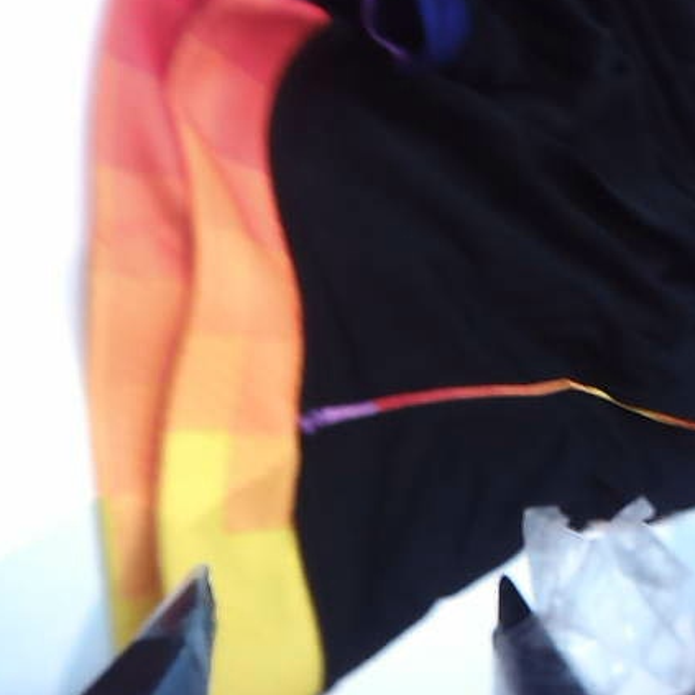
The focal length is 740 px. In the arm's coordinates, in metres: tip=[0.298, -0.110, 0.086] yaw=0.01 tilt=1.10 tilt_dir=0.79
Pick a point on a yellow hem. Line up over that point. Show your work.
Yellow hem: pixel (217, 534)
Going straight down, the gripper lands at: (66, 548)
Offset right in the image ≈ 0.027 m
Offset up in the image ≈ 0.001 m
Image right, in the arm's axes = (cos(yaw), sin(yaw)) = (cos(0.01), sin(0.01)) = (1.000, 0.010)
Image up, in the arm's axes = (-sin(yaw), cos(yaw)) = (-0.010, 1.000)
Move = offset right × image right + offset up × image up = 0.027 × (1.000, 0.010) + 0.001 × (-0.010, 1.000) = (0.027, 0.001) m
Target = tip + move = (0.298, -0.110) + (0.027, 0.001) = (0.325, -0.109) m
Distance to move = √(0.027² + 0.001²) = 0.027 m
Lined up to begin with (within 0.02 m)? 0.027 ≥ 0.02, so no
